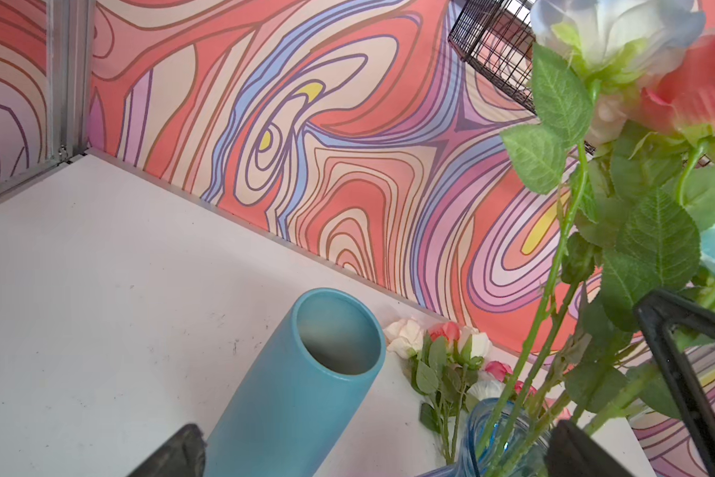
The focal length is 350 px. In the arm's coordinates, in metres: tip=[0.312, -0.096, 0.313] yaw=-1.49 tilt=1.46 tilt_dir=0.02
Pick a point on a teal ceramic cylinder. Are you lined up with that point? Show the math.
Teal ceramic cylinder: at (297, 398)
Going straight down, the gripper lands: below the picture
Error right in the picture ~ 0.013 m
Error up in the picture ~ 0.083 m
Picture right, in the arm's axes = (cos(yaw), sin(yaw)) = (cos(-1.49), sin(-1.49)) = (0.081, -0.997)
Picture up, in the arm's axes = (-sin(yaw), cos(yaw)) = (0.997, 0.081)
Move = error right * picture right + error up * picture up = 0.013 * (0.081, -0.997) + 0.083 * (0.997, 0.081) = (0.084, -0.006) m
Goal = tip + move = (0.312, -0.096) + (0.084, -0.006) = (0.396, -0.102) m
Distance to move = sqrt(0.084**2 + (-0.006)**2) = 0.084 m
Lined up (within 0.02 m)? 0.084 >= 0.02, so no
